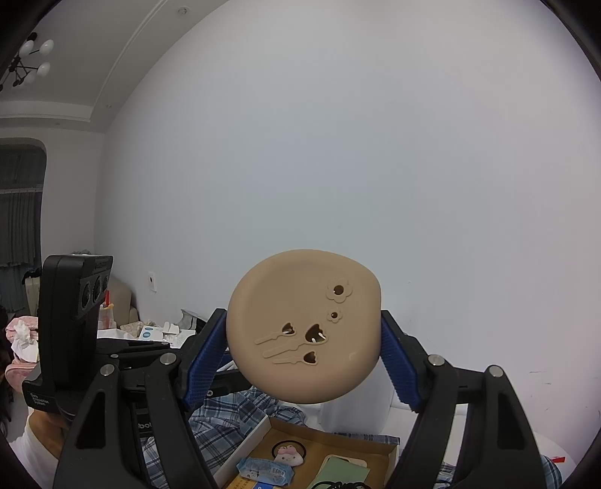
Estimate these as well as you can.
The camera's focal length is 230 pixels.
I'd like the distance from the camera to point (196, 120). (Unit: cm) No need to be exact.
~68 cm
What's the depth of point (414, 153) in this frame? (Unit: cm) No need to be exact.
~37 cm
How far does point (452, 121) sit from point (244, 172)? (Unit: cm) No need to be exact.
~51 cm
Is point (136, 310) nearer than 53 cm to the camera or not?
Nope
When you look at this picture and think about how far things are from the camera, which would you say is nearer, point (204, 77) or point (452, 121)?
Point (452, 121)
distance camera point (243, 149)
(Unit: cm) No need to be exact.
~58 cm
